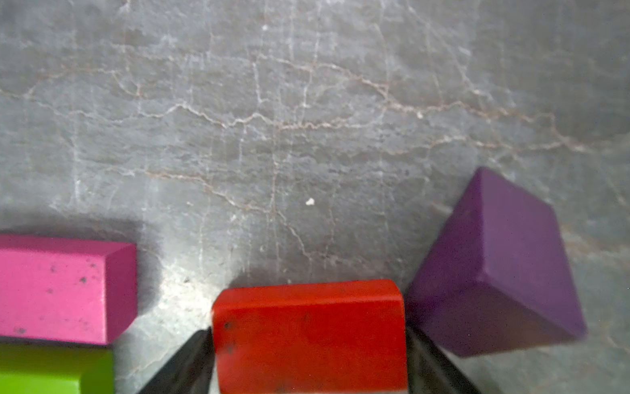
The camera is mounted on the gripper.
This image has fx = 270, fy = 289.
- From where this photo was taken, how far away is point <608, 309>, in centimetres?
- ~9.6 centimetres
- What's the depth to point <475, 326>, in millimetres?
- ~80 millimetres
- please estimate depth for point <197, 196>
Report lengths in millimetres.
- ~97 millimetres
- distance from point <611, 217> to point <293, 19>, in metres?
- ~0.124 metres
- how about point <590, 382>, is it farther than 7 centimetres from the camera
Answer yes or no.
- yes
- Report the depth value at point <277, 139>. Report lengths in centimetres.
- ~9.4 centimetres
